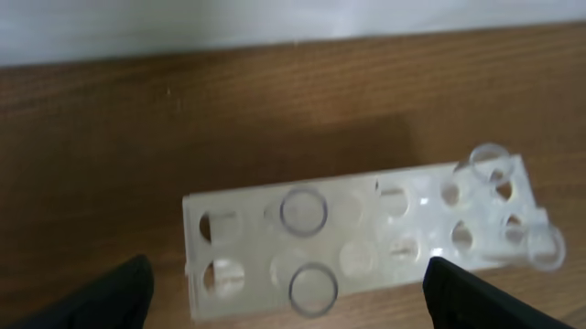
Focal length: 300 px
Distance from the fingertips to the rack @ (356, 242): 5.6 cm.
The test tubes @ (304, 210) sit 14.0 cm from the camera.
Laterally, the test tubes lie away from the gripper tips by 0.5 cm right.
